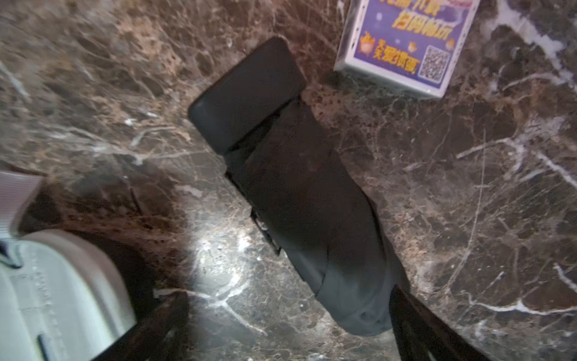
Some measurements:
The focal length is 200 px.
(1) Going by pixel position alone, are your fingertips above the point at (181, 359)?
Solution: Yes.
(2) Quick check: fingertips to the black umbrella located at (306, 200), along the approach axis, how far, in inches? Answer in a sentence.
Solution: Projected onto the approach axis, the distance from the fingertips to the black umbrella located at (306, 200) comes to 0.7in.
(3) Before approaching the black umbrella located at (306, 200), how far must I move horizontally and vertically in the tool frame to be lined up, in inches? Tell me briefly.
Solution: You'd move 0.2in to the right and 1.6in up.
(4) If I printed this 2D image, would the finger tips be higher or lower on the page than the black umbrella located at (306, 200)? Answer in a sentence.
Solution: In the 2D image, the finger tips appear lower than the black umbrella located at (306, 200).
